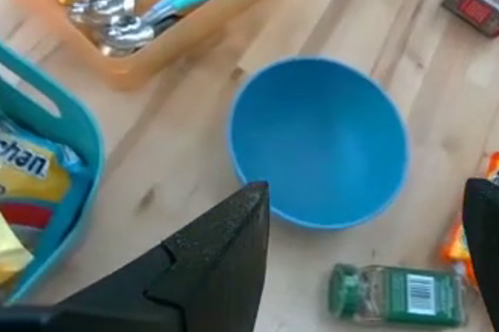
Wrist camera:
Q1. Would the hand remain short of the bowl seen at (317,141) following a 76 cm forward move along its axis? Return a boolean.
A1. False

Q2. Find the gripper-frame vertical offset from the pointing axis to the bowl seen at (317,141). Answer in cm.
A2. Down 12.7 cm

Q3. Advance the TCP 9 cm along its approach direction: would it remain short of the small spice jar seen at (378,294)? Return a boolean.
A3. True

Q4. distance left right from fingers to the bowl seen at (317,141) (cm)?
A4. Left 1.7 cm

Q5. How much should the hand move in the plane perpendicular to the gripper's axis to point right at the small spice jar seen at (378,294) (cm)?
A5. Right 3.1 cm; down 20.7 cm

